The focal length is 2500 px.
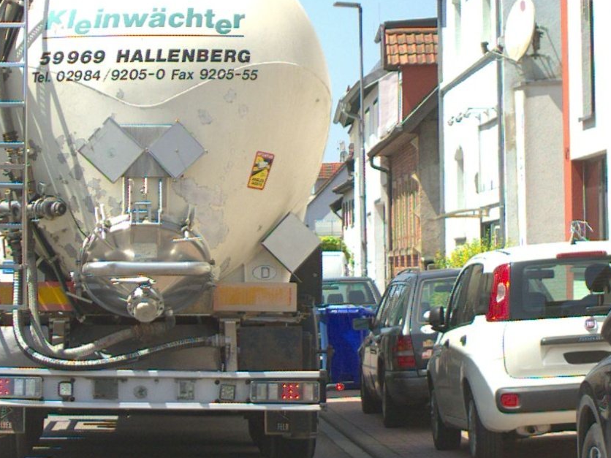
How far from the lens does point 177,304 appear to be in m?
15.7

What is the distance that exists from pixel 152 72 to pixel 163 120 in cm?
31

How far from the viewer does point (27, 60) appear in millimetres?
15929

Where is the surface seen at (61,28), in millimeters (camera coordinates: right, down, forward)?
(-1555, -1271, 15886)

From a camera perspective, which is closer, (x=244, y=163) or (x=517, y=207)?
(x=244, y=163)

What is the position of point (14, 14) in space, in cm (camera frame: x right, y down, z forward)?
(-187, -137, 1608)

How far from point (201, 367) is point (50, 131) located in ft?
5.90

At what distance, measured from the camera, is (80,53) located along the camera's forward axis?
15768 millimetres

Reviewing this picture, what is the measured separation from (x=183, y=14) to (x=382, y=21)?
153 feet

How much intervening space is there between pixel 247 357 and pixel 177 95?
1.77 m

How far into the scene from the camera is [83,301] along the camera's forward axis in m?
16.3

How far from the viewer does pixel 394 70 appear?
62.8m

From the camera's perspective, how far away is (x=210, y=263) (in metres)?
15.9

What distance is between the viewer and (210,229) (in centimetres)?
1578

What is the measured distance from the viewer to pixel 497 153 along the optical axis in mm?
42363

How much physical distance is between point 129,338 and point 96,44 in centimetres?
196

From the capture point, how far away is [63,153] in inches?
625

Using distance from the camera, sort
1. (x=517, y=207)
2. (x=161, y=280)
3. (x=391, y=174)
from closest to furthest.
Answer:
1. (x=161, y=280)
2. (x=517, y=207)
3. (x=391, y=174)

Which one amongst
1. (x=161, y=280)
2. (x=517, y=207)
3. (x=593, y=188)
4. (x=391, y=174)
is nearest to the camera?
(x=161, y=280)

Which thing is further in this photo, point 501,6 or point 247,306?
point 501,6

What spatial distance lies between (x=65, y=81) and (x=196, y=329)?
326 cm

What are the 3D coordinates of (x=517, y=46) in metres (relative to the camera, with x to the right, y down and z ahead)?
(3.25, -2.78, 38.77)

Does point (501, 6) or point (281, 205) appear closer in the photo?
point (281, 205)
